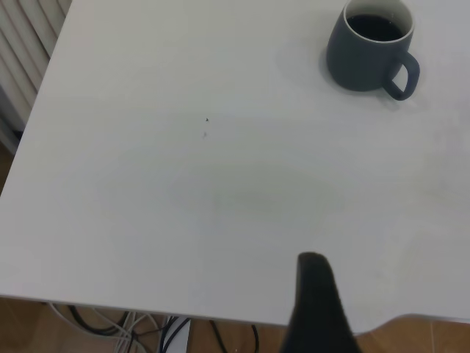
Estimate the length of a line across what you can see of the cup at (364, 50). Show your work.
Physical span: about 9.8 cm
Endpoints: (327, 50), (407, 50)
Span in the image = 407 - 327 = 80 px
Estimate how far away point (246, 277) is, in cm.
46.4
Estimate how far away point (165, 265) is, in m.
0.470
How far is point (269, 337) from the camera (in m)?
0.087
